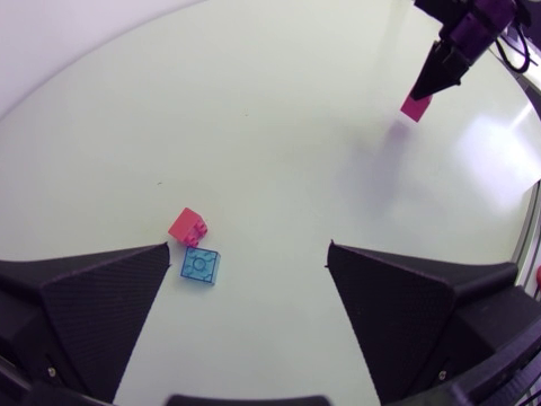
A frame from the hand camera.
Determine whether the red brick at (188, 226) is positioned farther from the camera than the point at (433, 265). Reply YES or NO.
YES

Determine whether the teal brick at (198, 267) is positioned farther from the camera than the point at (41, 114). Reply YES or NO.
NO

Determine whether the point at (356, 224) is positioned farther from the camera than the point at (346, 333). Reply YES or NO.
YES

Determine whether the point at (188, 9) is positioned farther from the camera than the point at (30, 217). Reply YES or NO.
YES

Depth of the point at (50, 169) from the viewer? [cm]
29.2

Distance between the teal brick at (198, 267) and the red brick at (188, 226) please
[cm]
4.1

